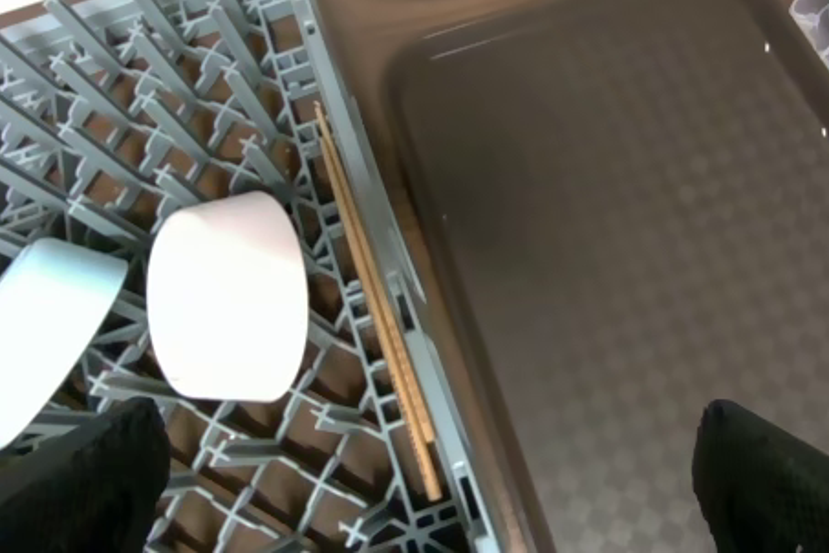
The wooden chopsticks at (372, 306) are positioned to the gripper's left.
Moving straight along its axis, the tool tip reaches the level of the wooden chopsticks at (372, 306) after 23.6 cm.
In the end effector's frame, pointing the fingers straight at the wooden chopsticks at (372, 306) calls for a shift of 3.0 cm left and 13.4 cm down.
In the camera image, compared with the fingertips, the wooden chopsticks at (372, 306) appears higher.
